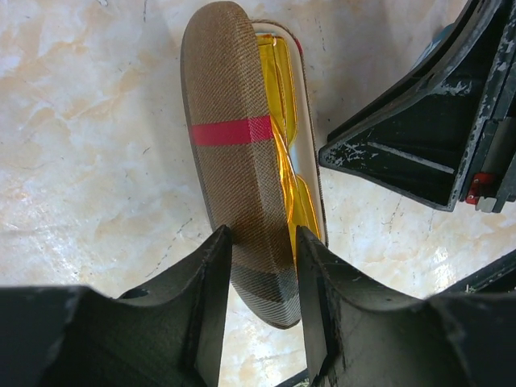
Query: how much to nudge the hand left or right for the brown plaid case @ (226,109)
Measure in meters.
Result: Should be 0.015 meters to the left.
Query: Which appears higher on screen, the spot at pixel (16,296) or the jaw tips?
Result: In the photo, the jaw tips appear higher than the spot at pixel (16,296).
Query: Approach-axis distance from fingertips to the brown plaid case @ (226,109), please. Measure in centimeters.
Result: Something like 2.6 centimeters.
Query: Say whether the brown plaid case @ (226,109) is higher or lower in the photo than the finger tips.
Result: The brown plaid case @ (226,109) is higher in the photo.
